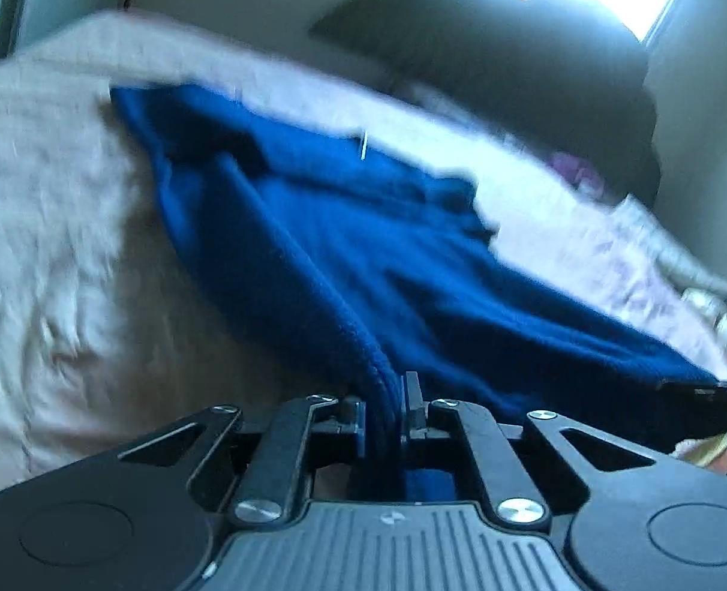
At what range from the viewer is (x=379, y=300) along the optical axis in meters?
0.298

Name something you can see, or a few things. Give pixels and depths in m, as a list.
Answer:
- pink bed sheet [25, 246]: 0.208 m
- dark blue knit garment [373, 258]: 0.355 m

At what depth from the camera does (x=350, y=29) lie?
4.791ft

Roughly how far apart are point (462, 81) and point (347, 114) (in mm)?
1184

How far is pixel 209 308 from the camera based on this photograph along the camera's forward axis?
0.247m

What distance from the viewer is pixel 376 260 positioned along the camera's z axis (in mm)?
353

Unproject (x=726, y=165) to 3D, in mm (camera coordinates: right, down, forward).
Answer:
(1971, -692, 1764)

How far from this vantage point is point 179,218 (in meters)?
0.259

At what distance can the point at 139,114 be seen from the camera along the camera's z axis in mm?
358

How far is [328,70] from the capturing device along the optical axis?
1.565m

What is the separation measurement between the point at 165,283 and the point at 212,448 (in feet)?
0.640

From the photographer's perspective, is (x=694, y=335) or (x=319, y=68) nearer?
(x=694, y=335)

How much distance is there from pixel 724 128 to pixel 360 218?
256.5 centimetres

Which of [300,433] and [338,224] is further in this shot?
[338,224]

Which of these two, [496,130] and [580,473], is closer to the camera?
[580,473]

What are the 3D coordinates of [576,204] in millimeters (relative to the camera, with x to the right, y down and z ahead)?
(506, -213, 964)

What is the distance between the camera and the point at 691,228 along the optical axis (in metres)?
1.967

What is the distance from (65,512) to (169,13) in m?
1.790
